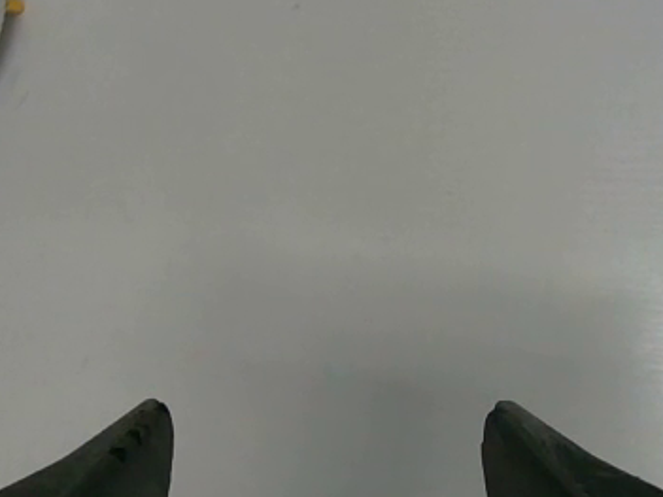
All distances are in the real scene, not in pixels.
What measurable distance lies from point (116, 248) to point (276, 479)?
15.1 centimetres

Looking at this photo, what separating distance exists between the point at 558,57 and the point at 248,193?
0.159 meters

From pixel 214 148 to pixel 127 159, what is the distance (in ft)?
0.175

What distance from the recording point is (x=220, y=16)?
0.396 meters

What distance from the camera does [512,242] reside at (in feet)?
1.078

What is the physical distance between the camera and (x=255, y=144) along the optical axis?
379 mm

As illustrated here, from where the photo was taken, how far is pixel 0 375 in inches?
16.49

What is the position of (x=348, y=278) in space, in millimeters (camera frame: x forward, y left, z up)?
(353, -8, -15)

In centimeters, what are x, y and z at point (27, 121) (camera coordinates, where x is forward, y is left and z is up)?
(43.3, 17.5, 7.2)

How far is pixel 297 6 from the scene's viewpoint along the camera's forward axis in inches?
15.03

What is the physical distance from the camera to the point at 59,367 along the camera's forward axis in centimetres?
40.5

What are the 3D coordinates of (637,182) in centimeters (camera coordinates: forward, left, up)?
(31.4, -12.9, 2.8)

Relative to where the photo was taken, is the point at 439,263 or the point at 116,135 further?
the point at 116,135

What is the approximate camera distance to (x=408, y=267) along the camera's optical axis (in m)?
0.343

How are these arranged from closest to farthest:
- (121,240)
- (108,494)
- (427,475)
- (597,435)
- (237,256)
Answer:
(108,494) < (597,435) < (427,475) < (237,256) < (121,240)

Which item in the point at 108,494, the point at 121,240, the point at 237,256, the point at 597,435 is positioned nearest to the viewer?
the point at 108,494

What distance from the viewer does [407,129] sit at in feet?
1.154

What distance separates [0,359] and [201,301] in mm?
134

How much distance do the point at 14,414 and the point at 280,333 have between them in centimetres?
17.0

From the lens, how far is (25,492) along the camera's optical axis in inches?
3.73

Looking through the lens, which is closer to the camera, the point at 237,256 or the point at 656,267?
the point at 656,267

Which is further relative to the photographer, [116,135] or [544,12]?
[116,135]

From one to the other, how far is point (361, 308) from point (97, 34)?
0.720 feet
